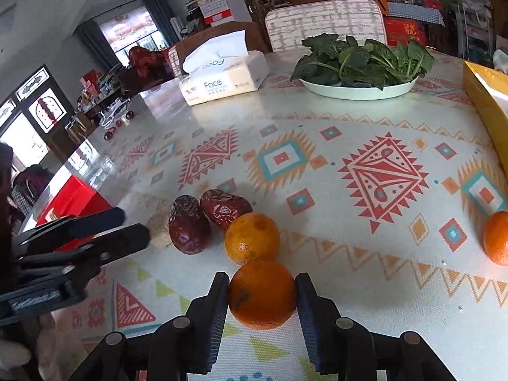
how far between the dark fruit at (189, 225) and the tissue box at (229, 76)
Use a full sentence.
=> In the real scene, the dark fruit at (189, 225) and the tissue box at (229, 76) are separated by 11.0 inches, point to point.
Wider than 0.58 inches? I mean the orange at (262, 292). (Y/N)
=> Y
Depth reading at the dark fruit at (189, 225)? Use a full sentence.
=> Along the camera's viewing axis, the dark fruit at (189, 225) is 5.8 inches out.
